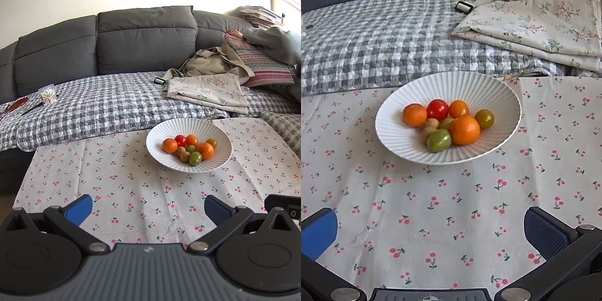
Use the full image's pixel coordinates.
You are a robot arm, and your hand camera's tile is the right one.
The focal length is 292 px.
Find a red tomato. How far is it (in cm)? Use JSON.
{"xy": [437, 109], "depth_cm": 43.5}
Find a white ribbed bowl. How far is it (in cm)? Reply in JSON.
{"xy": [400, 149], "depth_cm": 38.4}
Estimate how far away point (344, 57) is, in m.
0.584
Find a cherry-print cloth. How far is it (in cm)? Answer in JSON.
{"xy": [548, 183], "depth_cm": 34.4}
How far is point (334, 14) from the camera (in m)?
0.868
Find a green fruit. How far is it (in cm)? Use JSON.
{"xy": [439, 140], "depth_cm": 37.7}
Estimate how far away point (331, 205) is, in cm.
37.3
